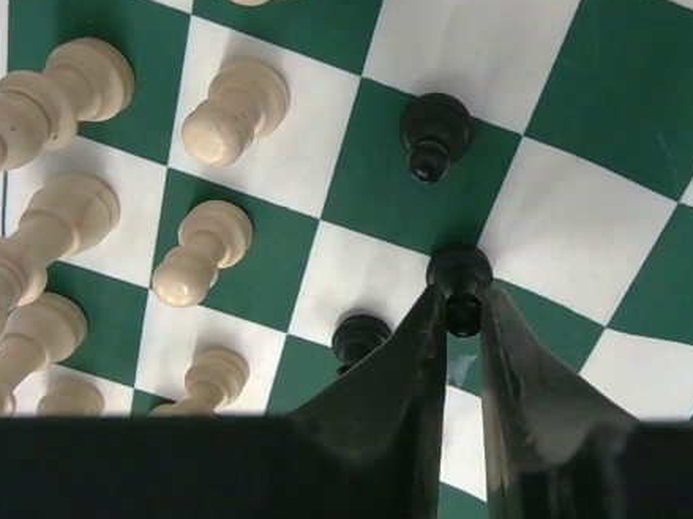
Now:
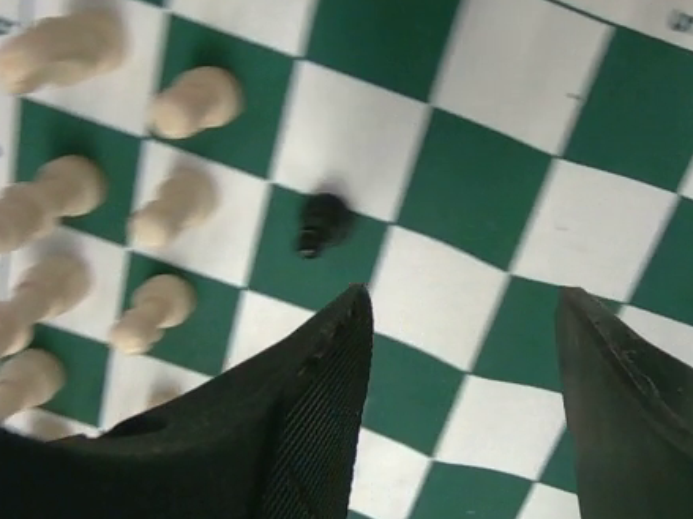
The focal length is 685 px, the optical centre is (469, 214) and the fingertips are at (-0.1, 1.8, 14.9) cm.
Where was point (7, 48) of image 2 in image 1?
out of view
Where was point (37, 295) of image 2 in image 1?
[52, 228]
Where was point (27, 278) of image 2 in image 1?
[38, 204]
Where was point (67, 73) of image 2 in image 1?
out of view
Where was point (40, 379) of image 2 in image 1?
[58, 330]
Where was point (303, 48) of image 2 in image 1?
out of view
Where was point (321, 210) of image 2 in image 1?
[446, 116]
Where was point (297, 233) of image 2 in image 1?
[403, 147]
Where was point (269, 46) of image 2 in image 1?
out of view
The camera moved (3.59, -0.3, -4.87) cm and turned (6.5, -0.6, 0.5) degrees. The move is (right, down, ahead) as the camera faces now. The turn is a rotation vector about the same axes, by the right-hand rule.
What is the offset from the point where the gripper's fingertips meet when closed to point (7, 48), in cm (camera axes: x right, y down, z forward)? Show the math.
Same point in image 1: out of view, so can't triangulate
Estimated depth: about 14.8 cm
Right of the camera = (x - centre x) * depth / focal length = (7 - 469) * 14.8 / 685 = -10.0 cm
Down from the camera = (y - centre y) * depth / focal length = (48 - 214) * 14.8 / 685 = -3.6 cm
From the fingertips = (right, down, depth) - fingertips = (-10.0, -3.6, 14.8) - (-0.1, 1.8, 14.9) = (-9.9, -5.4, -0.1) cm
Would the fingertips close on that exact spot? no
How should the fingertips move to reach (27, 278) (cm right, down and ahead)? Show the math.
Same point in image 1: (38, 204)
Lens distortion: small, but there's too little parallax to triangulate reliably
Estimated depth: about 19.9 cm
Right of the camera: about -13.0 cm
Down from the camera: about 1.9 cm
From the fingertips = (right, down, depth) - fingertips = (-13.0, 1.9, 19.9) - (-0.1, 1.8, 14.9) = (-12.9, 0.1, 5.0) cm
Would the fingertips close on that exact spot? no
